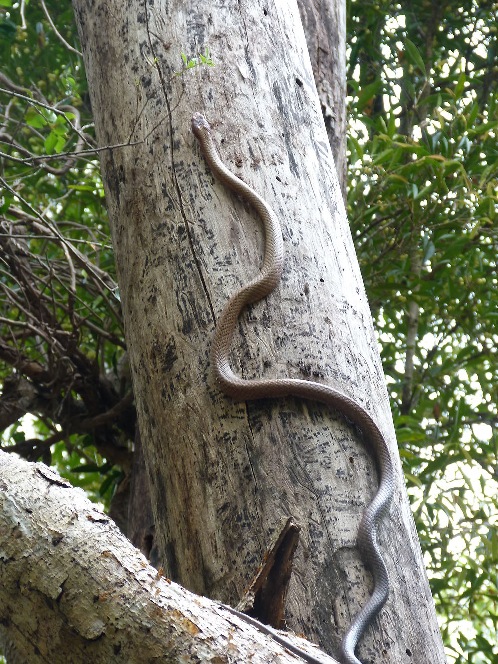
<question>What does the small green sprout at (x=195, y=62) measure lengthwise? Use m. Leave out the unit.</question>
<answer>0.05</answer>
